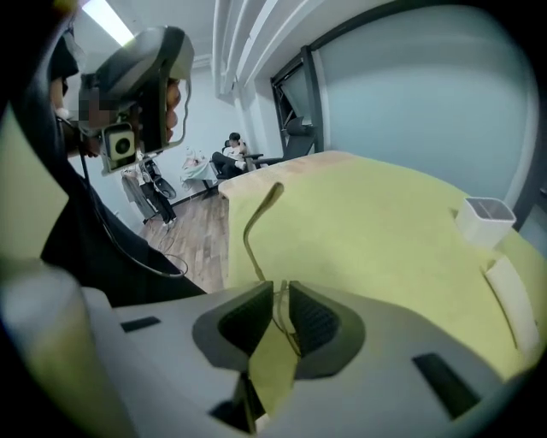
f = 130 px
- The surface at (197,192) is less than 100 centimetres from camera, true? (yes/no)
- no
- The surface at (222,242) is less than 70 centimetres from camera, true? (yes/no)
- no
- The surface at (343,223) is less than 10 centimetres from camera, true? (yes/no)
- no
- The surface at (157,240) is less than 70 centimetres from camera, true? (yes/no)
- no
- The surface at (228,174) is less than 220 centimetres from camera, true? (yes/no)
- yes
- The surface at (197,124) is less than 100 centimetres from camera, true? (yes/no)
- no
